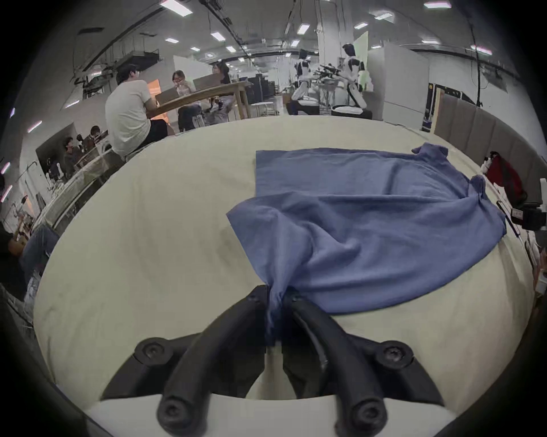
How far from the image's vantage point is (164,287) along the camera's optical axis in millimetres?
138

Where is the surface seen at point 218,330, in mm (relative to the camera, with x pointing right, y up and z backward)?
(-27, -55, -64)

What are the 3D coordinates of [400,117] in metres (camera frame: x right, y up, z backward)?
(2.343, 1.876, -1.995)

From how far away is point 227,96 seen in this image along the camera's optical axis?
6.084 ft

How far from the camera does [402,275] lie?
0.383ft

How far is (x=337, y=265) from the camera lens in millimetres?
134

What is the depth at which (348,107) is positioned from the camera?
2.14m

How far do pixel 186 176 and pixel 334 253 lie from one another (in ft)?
1.06

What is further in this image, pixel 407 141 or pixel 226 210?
pixel 407 141

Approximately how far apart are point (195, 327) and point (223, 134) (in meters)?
0.61

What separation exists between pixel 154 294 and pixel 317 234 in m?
0.18

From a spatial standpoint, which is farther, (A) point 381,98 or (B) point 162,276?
(A) point 381,98

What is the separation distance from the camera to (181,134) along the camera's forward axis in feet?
2.46

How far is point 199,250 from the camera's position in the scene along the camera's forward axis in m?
0.17

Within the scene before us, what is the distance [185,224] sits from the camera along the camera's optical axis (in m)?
0.20

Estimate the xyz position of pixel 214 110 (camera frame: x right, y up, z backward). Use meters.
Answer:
(-0.870, 1.578, -1.909)

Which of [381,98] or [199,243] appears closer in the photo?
[199,243]

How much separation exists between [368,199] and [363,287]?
0.11m

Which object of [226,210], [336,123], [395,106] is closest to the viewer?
[226,210]

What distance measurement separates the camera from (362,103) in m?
2.06

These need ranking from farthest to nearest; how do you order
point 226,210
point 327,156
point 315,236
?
1. point 327,156
2. point 226,210
3. point 315,236

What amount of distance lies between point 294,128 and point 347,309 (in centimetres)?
56.5

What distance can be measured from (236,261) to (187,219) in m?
0.11
